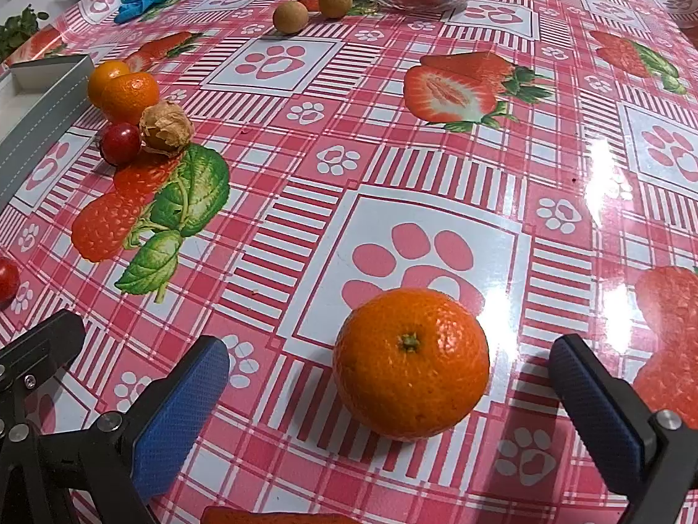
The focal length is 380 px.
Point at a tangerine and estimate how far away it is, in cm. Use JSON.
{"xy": [411, 363], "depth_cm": 7.7}
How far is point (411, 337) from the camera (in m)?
0.080
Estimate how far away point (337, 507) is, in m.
0.085
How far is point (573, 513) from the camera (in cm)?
8.0
